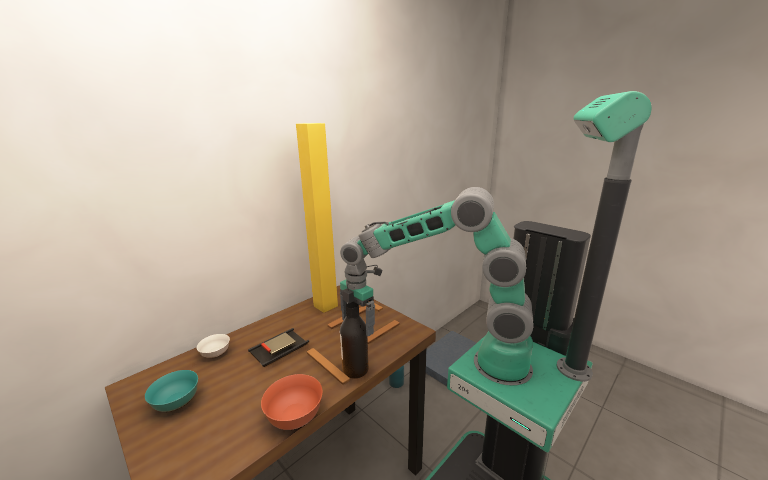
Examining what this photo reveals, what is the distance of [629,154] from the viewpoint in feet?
2.375

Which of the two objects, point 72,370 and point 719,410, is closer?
point 72,370

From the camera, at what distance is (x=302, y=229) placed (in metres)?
1.558

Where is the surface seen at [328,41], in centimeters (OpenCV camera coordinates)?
(-23.7, -84.6, 142.6)

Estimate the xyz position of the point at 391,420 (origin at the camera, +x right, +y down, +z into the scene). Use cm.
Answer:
(4.3, 102.6, 190.0)

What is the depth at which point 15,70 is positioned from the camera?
84.2 cm

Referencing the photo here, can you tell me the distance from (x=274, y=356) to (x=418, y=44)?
1692mm

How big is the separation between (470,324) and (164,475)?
231.1 cm

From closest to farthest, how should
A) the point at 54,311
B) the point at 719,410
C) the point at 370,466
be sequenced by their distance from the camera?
the point at 54,311 → the point at 370,466 → the point at 719,410

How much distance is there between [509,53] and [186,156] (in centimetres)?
226.3

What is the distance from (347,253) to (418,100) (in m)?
1.279

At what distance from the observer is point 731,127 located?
172.5 centimetres

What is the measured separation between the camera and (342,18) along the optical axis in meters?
1.447

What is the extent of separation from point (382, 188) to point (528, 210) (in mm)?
1335

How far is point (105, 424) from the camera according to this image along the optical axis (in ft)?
3.845

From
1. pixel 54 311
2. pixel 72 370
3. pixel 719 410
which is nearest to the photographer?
pixel 54 311

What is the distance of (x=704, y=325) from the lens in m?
2.007

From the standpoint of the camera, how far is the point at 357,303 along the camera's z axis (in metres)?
1.039

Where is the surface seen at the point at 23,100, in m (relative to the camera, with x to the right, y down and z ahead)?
(-0.930, -0.360, 0.863)

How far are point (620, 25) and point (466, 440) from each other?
7.860ft

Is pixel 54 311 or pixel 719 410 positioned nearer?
pixel 54 311

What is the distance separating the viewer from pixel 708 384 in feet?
6.779

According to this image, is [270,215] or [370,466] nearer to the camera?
[270,215]
